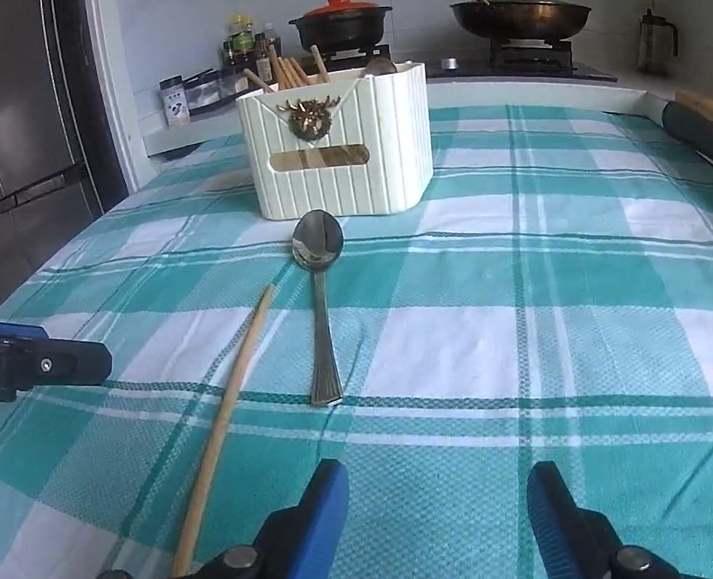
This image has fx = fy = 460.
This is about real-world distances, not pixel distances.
> Let me check the distance from the spot at x=404, y=270 to the spot at x=99, y=100.
approximately 90.5 centimeters
> Quick one: depth of the spot at x=240, y=71?
approximately 113.7 centimeters
> Is distance camera to the spot at x=455, y=349 smaller than 10 centimeters?
nope
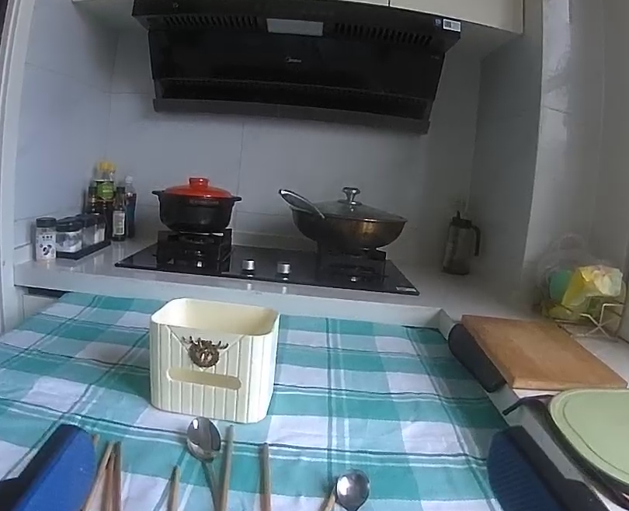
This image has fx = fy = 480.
> Let me check the distance from the spot at x=116, y=296 to the spot at x=511, y=78.
approximately 122.3 centimeters
> Quick one: depth of the spot at x=174, y=344?
approximately 58.3 centimeters
> Is distance camera to the spot at x=465, y=457 smaller than 39 centimeters?
nope
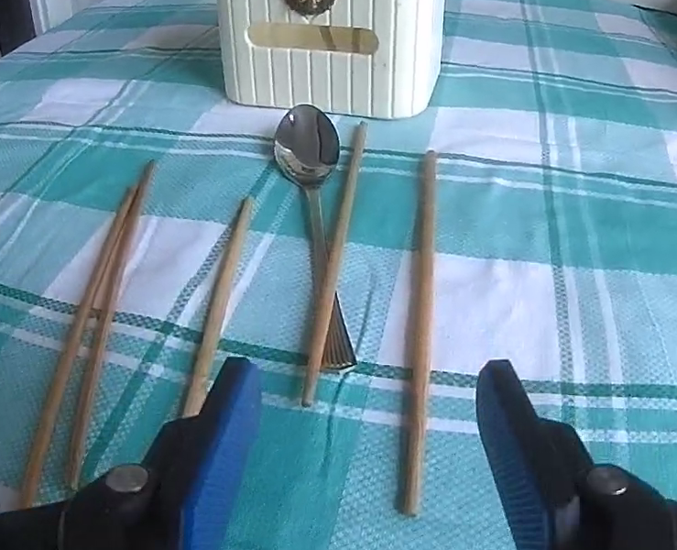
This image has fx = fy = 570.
> Let me check the distance from the spot at x=572, y=489 to the spot at x=103, y=34.
approximately 68.6 centimeters
> Quick one: depth of the spot at x=419, y=271?
approximately 27.3 centimeters
> Is distance camera to the spot at x=572, y=489 smaller than 5 centimeters?
nope
